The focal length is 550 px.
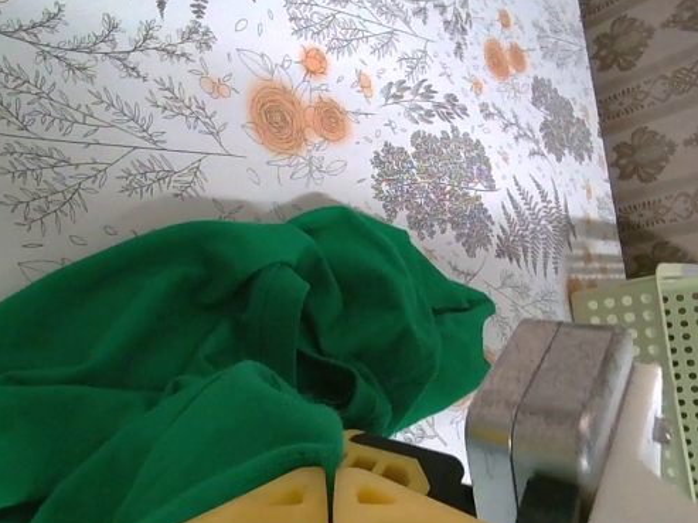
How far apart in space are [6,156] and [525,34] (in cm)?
51.1

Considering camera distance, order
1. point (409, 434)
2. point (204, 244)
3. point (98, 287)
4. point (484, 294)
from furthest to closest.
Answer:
point (484, 294) > point (409, 434) > point (204, 244) > point (98, 287)

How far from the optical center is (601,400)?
102mm

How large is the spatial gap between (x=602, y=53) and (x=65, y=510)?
767mm

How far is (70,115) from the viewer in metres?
0.247

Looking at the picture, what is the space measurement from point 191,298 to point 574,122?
509 mm

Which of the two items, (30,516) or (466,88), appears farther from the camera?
(466,88)

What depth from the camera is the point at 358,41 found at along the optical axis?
396 mm

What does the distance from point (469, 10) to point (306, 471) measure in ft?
1.658

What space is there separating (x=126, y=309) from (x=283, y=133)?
0.152 m

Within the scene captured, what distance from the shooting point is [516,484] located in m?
0.103

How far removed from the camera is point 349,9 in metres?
0.394

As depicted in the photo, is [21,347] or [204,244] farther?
[204,244]

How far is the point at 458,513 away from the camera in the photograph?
0.073 meters

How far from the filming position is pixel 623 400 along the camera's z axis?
11.0 cm

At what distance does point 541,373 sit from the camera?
111mm

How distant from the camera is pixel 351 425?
0.890 feet

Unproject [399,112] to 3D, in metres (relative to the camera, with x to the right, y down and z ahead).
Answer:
(0.037, -0.108, 0.412)

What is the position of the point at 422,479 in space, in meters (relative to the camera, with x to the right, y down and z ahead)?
(0.022, 0.065, 0.161)

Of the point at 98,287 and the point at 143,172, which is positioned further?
the point at 143,172

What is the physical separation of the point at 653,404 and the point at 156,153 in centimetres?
24.0

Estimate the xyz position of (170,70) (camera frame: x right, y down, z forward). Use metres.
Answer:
(-0.093, -0.099, 0.287)

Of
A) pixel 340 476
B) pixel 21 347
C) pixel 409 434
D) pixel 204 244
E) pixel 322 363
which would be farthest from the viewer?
pixel 409 434
